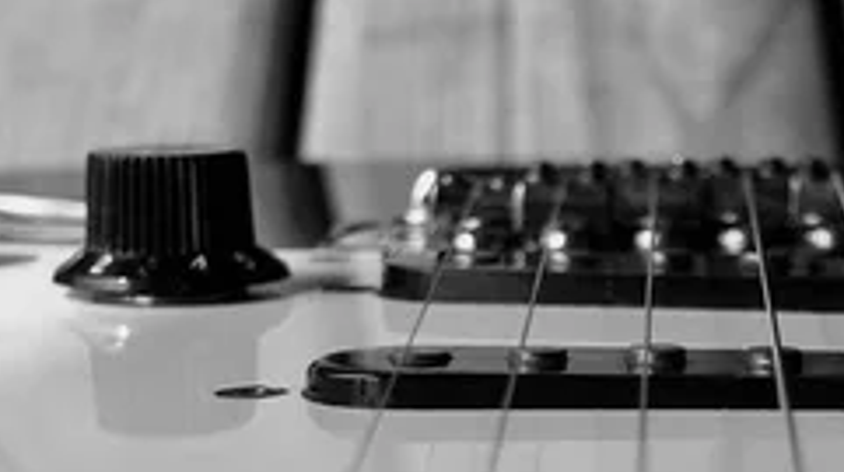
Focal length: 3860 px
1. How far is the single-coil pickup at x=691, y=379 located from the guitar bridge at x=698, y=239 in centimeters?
9.7 cm
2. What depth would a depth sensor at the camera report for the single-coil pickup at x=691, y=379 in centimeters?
37.9 cm
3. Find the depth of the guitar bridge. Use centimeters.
47.4 cm
